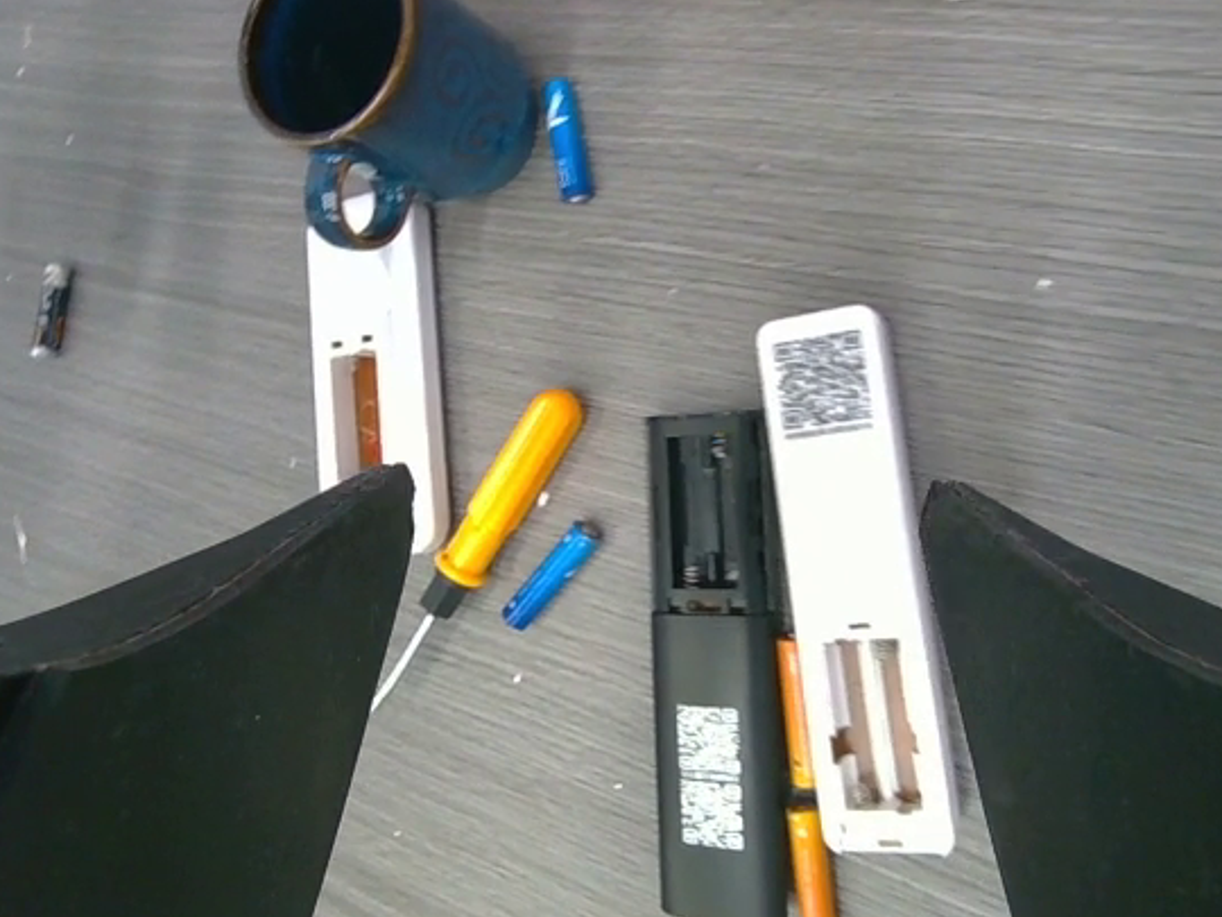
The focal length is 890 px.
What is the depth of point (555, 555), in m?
0.290
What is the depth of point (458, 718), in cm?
31.0
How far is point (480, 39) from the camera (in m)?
0.272
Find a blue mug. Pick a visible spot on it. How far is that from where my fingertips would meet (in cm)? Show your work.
Where the fingertips would meet: pixel (663, 495), depth ~ 14.9 cm
Blue mug: pixel (367, 112), depth ~ 24.2 cm
Forward = object depth - fingertip depth = 24.2 - 14.9 = 9.3 cm
Right of the fingertips ~ -8.3 cm
Down from the fingertips ~ -9.4 cm
Straight-line distance = sqrt(forward**2 + right**2 + down**2) = sqrt(9.3**2 + (-8.3)**2 + (-9.4)**2) = 15.6 cm
